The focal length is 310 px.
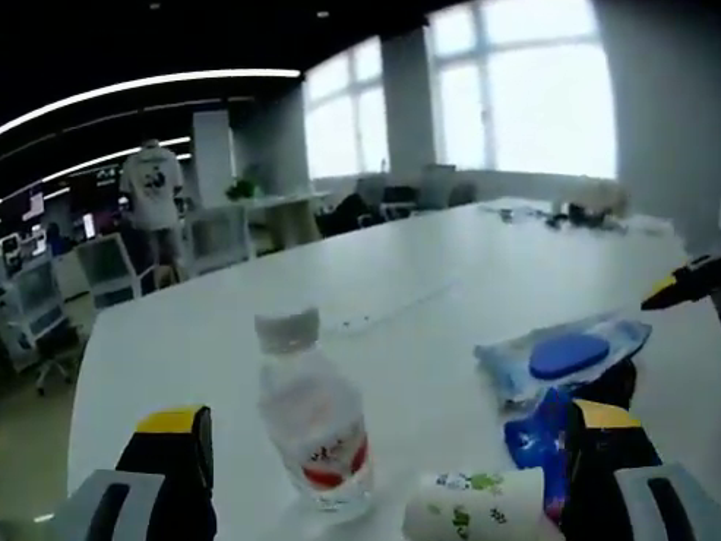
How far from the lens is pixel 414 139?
3.00m

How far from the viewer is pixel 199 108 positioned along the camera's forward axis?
4498mm

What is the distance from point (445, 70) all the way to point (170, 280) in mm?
3032

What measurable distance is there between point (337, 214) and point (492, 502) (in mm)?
2719

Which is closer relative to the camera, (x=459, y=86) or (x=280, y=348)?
(x=280, y=348)

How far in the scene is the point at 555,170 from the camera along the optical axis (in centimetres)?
202.9

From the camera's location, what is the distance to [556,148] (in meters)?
1.96

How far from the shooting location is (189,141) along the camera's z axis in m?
4.69

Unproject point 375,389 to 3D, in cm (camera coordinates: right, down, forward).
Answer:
(1.6, 13.5, 33.5)

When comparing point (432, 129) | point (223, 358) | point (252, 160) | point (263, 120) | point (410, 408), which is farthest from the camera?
point (252, 160)

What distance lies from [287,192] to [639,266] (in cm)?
502.7

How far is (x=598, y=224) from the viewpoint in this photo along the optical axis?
993mm

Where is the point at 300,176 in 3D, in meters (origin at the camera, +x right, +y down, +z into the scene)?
(-0.955, -1.486, 4.706)

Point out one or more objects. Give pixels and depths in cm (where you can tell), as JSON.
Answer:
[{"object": "paper cup", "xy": [473, 516], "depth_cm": 12.7}, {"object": "blue packet", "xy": [534, 443], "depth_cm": 21.1}, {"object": "white table", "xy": [363, 284], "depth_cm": 64.9}, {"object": "clear water bottle", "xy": [315, 421]}, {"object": "person", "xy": [152, 186], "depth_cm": 195.7}, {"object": "pale wipes pack", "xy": [565, 354], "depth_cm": 29.1}]

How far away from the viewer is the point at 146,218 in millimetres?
1921

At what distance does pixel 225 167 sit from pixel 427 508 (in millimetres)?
5823

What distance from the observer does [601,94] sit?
4.909ft

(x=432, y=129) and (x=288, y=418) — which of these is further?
(x=432, y=129)
